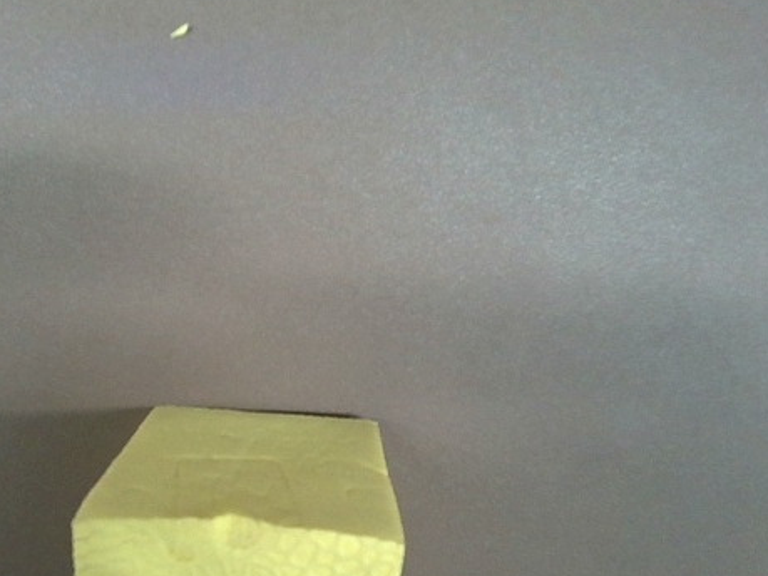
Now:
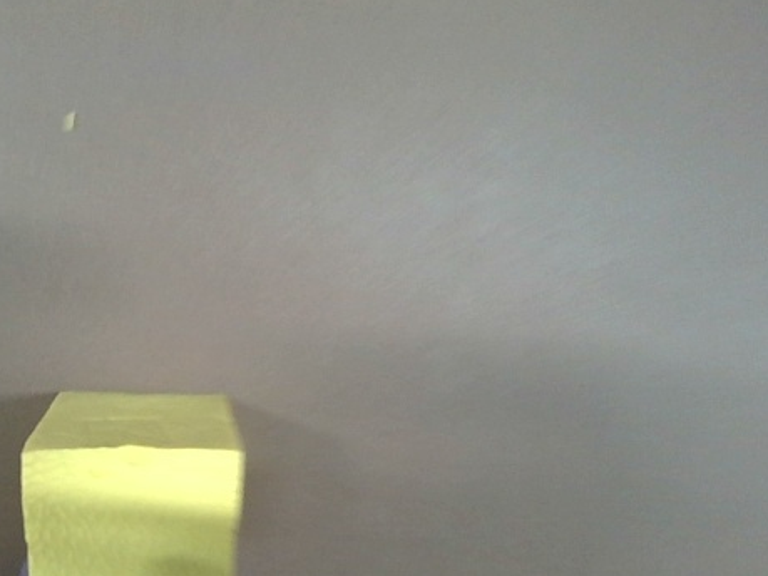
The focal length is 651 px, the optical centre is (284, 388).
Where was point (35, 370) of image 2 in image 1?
[110, 383]
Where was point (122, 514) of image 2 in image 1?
out of view
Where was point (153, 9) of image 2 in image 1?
out of view
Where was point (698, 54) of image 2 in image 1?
out of view
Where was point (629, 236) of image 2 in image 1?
out of view
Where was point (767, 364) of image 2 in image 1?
out of view
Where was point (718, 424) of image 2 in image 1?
out of view
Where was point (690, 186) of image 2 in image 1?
out of view
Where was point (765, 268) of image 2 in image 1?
out of view
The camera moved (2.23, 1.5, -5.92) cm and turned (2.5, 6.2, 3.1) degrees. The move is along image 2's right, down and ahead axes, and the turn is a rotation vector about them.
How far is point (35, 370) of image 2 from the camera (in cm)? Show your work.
Match in image 1: (110, 383)
Lens distortion: small
With the camera's turn undone = (110, 383) rotated by (-2.5, -6.2, -3.1) degrees = (33, 423)
Parallax in y = 423 − 370 = 53 px
Pixels from centre = 423 − 388 = 35 px
Depth = (focal length × move down − pixels from centre × move ahead) / parallax = (651 × 1.5 − 35 × (-5.92)) / 53 = (976.5 − (-207.2)) / 53 = 1183.7 / 53 = 22.3 cm
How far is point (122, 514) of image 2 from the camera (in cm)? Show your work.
Match in image 1: out of view, so can't triangulate
Depth ≈ 17.8 cm
